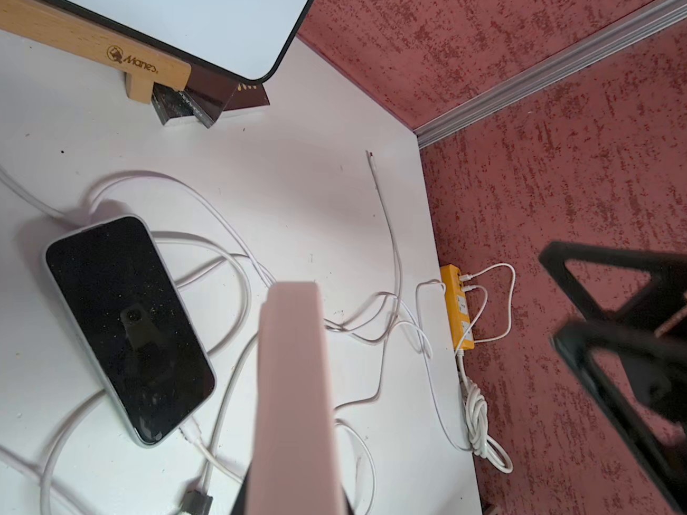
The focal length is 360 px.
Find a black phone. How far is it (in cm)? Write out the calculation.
Location: (102, 263)
Edges: (86, 227), (182, 421)
Size in the image = sqrt((182 - 86)^2 + (421 - 227)^2) = 216 px
True size: about 14.9 cm
Distance = focal length * true size / size in the image = 360 * 14.9 / 216 = 24.8 cm
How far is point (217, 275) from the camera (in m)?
0.33
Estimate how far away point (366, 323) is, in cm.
46.3
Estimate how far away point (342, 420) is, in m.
0.41
